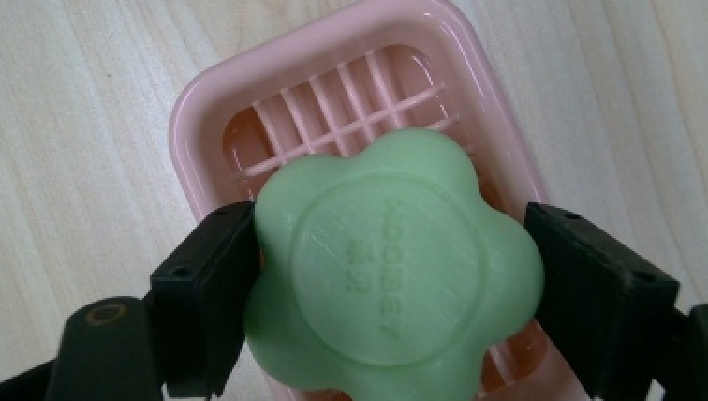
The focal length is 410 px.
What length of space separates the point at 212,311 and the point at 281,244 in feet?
0.055

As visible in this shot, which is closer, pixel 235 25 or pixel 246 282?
pixel 246 282

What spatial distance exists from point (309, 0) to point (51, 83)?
9.4 centimetres

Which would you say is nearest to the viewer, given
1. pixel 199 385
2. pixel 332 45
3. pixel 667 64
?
pixel 199 385

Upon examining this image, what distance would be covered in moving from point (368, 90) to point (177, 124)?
0.054m

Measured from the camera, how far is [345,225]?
73 mm

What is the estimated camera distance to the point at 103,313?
6.3 cm

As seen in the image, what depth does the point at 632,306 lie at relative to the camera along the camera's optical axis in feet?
0.210

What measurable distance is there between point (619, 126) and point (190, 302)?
136 mm

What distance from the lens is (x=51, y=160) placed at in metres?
0.139

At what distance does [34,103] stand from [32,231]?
0.044 m

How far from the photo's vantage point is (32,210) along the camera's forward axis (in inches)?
5.53

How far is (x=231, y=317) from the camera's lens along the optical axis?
75mm

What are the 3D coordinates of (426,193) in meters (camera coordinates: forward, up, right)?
(0.072, 0.001, 0.013)

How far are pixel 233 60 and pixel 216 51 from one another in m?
0.040

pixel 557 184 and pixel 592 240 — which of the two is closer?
pixel 592 240

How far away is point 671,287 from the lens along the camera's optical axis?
0.063m

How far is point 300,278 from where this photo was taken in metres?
0.074

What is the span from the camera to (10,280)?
0.142 m

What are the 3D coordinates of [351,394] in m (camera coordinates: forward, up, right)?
(0.075, -0.036, -0.001)

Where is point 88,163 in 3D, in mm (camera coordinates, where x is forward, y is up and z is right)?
(139, 13, -92)

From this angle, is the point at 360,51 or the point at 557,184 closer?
the point at 360,51

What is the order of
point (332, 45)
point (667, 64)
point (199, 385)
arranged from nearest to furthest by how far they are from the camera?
point (199, 385) → point (332, 45) → point (667, 64)
